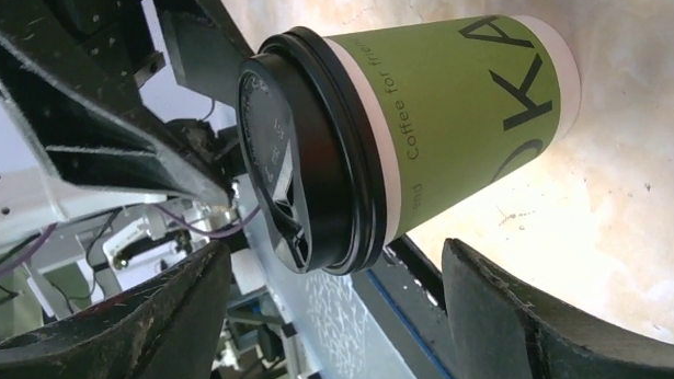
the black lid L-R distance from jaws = Left 0.8 cm
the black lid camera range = 13.5 cm
